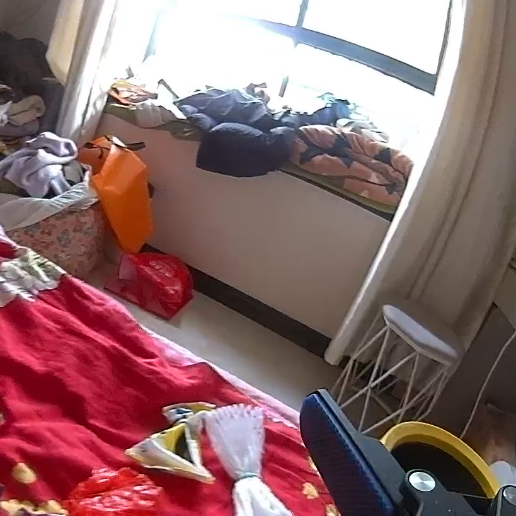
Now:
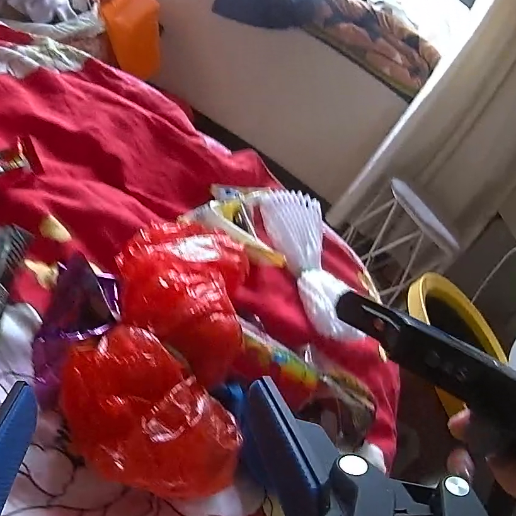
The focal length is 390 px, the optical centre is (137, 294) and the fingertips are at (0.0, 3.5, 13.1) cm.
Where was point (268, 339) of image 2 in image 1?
out of view
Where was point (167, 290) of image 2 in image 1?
out of view
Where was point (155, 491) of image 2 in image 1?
out of view
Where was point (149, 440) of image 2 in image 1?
out of view
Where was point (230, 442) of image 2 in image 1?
out of view
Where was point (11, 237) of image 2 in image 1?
out of view
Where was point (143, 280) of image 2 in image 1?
out of view
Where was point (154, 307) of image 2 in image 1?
out of view
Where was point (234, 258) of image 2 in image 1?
[148, 503]
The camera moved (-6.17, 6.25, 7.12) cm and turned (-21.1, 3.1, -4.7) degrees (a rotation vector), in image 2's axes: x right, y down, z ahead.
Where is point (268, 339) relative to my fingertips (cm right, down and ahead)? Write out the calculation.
Same point in image 1: out of view, so can't triangulate
Estimated depth: about 19.1 cm
Right of the camera: about 6.7 cm
Down from the camera: about 2.3 cm
Offset = (right, down, depth) - fingertips = (6.7, 2.3, 19.1) - (0.0, 3.5, 13.1) = (6.7, -1.2, 6.0) cm
Between the fingers? no
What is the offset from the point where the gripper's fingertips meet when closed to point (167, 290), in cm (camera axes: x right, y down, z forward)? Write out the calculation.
Same point in image 1: out of view, so can't triangulate
Estimated depth: about 15.7 cm
Right of the camera = (x - centre x) * depth / focal length = (167 - 137) * 15.7 / 390 = 1.2 cm
Down from the camera = (y - centre y) * depth / focal length = (290 - 294) * 15.7 / 390 = -0.2 cm
Offset = (right, down, depth) - fingertips = (1.2, -0.2, 15.7) - (0.0, 3.5, 13.1) = (1.2, -3.7, 2.6) cm
Between the fingers? no
